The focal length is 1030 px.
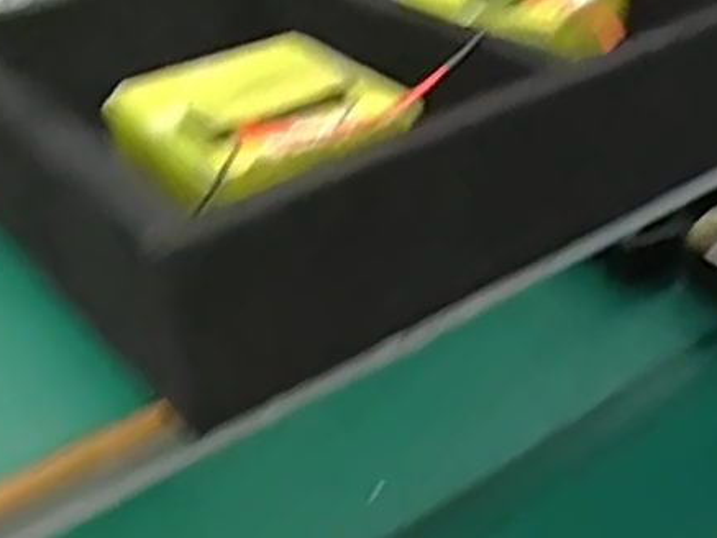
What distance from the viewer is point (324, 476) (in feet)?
3.622

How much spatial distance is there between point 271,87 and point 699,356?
886 millimetres

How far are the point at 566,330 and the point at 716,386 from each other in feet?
0.747

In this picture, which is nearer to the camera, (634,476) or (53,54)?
(53,54)

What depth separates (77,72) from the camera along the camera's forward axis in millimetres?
699

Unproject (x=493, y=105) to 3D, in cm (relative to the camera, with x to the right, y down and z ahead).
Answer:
(8.0, -9.7, 60.8)

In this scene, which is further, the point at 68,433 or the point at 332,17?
the point at 68,433

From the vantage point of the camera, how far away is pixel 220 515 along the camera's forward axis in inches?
41.81

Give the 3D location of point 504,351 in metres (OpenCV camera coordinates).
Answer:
(0.171, 0.097, 1.216)

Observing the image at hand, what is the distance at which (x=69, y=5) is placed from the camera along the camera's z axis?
693 mm

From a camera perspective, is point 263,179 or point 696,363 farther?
point 696,363

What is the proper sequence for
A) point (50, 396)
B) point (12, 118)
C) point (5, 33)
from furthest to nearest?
point (50, 396)
point (5, 33)
point (12, 118)

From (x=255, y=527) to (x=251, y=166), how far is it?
1.965 feet

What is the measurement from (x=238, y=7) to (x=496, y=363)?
61.0cm

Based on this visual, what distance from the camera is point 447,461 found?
1145mm

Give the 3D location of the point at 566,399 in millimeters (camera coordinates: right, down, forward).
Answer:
(248, 155, 1242)

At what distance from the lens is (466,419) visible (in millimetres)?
1168

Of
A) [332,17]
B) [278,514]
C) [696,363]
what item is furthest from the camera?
[696,363]

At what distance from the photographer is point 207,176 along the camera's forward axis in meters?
0.562

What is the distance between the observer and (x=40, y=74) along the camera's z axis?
684 millimetres

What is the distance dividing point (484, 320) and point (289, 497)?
0.316 metres

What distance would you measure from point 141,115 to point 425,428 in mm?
613

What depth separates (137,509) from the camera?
1029mm
